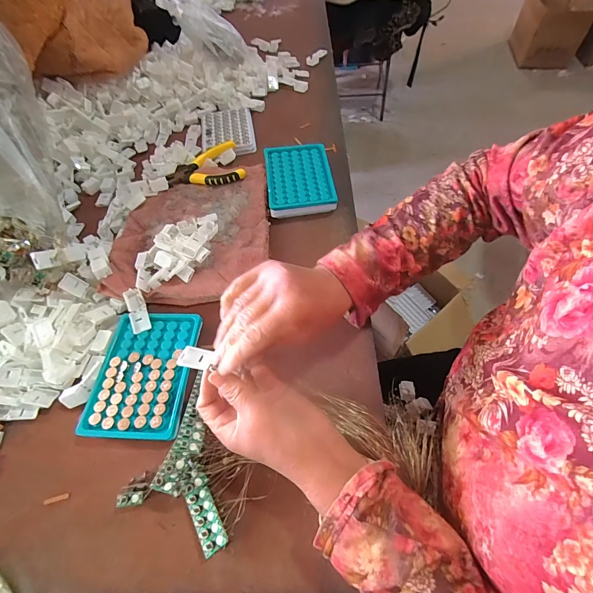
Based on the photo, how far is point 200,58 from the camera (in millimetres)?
618

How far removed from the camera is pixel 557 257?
25.2 cm

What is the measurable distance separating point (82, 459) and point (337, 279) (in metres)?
0.30

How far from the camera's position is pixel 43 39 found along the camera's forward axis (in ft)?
1.57

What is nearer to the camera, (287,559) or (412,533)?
(412,533)

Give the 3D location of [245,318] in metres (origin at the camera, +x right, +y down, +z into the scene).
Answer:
(-0.040, 0.017, 0.261)

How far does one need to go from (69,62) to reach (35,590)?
2.210 ft

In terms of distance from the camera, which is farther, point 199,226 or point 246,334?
point 199,226

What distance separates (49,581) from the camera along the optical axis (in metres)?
0.28

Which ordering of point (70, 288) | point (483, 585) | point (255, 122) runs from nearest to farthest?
point (483, 585)
point (70, 288)
point (255, 122)

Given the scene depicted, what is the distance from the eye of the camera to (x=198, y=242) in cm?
42.1

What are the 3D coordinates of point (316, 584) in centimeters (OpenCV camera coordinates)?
(1.6, 22.9, 26.5)

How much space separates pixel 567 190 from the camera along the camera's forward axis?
0.23 meters

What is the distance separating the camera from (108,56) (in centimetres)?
54.3

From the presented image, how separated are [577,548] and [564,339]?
0.366 ft

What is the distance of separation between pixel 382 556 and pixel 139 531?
207 millimetres

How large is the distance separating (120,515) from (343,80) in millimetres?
2225

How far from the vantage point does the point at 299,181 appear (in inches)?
18.73

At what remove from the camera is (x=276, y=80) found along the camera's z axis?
648 mm

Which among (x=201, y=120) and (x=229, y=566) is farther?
(x=201, y=120)

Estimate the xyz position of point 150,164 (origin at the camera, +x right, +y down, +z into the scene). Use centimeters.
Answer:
(-24.2, -22.0, 53.9)

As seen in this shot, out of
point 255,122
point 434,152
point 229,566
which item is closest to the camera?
point 229,566
